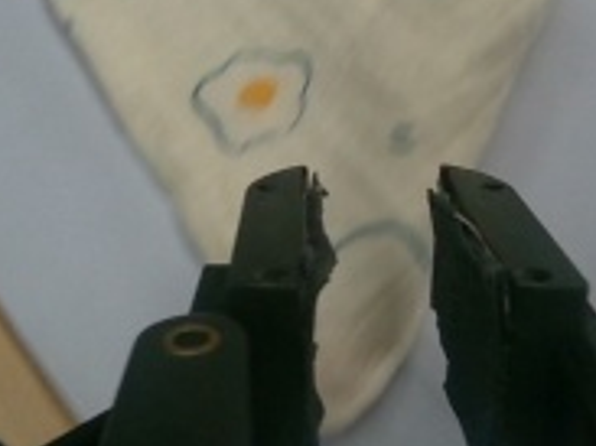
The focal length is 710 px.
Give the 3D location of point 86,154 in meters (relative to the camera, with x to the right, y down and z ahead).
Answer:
(-0.051, -0.017, 0.171)

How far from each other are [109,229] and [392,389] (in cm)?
7.4

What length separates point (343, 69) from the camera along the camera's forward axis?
6.60 inches

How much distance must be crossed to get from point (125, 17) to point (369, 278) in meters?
0.103

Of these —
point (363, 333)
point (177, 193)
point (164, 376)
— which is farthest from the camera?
point (177, 193)

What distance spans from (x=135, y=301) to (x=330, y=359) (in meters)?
0.048

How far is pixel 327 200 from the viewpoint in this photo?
0.154 m

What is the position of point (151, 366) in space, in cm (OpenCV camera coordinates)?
(-1.4, 1.3, 6.8)

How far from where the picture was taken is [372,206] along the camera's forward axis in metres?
0.150

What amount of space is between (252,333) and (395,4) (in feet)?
0.393

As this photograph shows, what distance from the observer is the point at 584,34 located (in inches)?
6.25

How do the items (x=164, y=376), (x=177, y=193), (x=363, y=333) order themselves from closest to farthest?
(x=164, y=376), (x=363, y=333), (x=177, y=193)

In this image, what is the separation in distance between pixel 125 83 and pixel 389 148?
0.232 feet

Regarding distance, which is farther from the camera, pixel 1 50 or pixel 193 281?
pixel 1 50

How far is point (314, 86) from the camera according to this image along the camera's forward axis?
167 mm

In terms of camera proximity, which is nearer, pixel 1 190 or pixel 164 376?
pixel 164 376

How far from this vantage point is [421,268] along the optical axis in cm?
13.8

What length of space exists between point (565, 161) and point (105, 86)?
0.112 metres

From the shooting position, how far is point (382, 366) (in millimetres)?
127

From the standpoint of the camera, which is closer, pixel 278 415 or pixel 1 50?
pixel 278 415

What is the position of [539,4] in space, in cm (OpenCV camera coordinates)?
(5.7, -5.2, 16.3)

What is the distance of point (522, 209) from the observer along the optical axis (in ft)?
0.295

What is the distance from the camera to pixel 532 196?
0.144 meters
